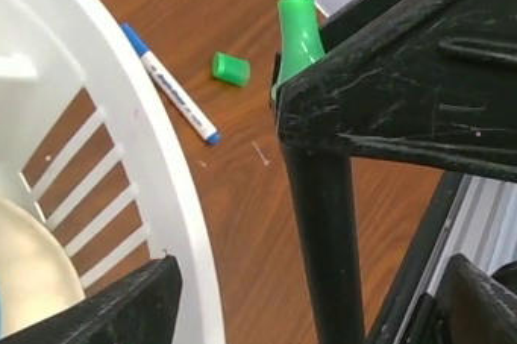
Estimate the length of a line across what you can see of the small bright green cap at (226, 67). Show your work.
Actual span ≈ 3.5 cm
Edge pixels: (212, 63), (248, 75)
Span in pixels = √((248 - 212)² + (75 - 63)²) = 38 px
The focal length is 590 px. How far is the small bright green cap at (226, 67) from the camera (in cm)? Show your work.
Distance = focal length × actual span / span in pixels = 590 × 3.5 / 38 = 54.3 cm
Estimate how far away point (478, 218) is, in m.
0.70
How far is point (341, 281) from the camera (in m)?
0.14
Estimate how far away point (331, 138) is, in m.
0.12
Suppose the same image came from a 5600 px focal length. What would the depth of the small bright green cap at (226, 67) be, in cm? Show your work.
Distance = focal length × actual span / span in pixels = 5600 × 3.5 / 38 = 515.8 cm
